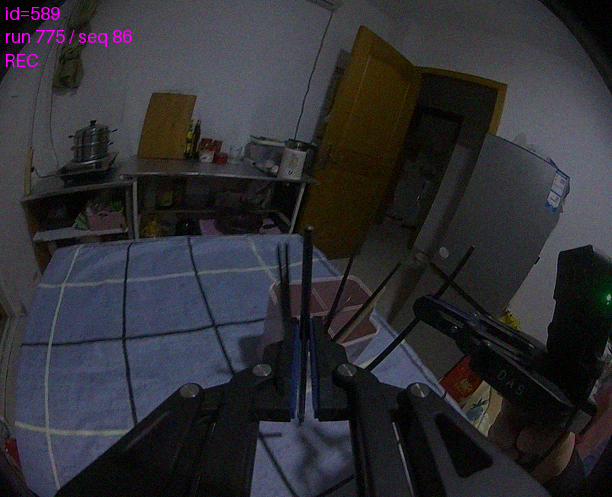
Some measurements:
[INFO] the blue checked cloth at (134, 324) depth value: 31.3 centimeters
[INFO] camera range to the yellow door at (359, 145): 154.4 centimeters
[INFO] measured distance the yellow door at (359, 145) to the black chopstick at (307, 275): 172.9 centimeters
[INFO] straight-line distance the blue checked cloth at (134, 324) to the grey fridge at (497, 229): 129.2 centimeters
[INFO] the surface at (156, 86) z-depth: 92.8 centimeters
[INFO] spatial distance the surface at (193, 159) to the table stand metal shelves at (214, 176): 38.7 centimeters
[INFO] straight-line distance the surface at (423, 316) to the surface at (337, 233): 184.3 centimeters
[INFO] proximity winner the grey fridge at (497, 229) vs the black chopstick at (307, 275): the black chopstick
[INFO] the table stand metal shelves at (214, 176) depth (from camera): 110.5 centimeters
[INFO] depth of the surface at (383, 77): 124.0 centimeters
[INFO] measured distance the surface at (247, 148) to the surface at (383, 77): 113.6 centimeters
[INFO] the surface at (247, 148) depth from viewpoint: 146.4 centimeters
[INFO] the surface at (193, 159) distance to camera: 130.0 centimeters
